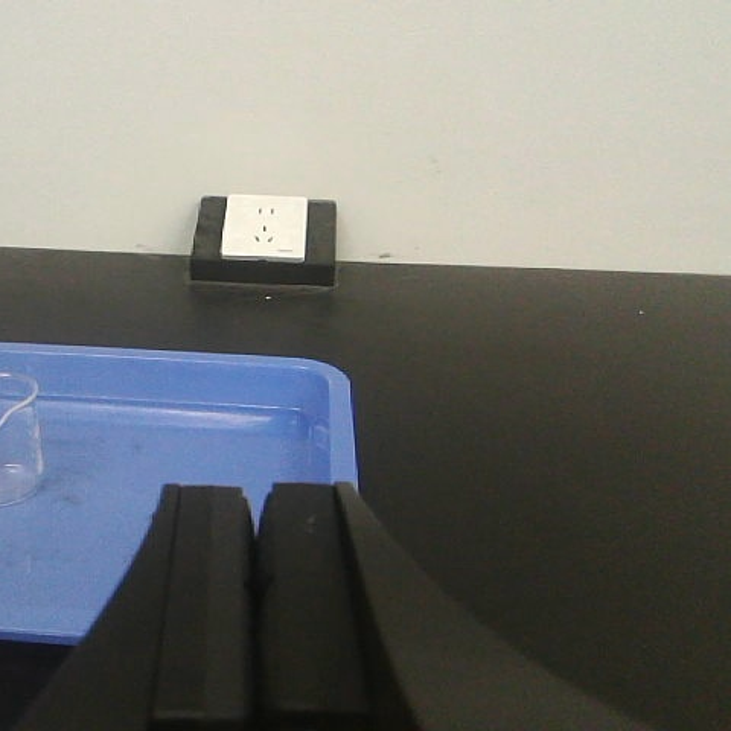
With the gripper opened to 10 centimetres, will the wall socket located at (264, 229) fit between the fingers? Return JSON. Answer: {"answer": true}
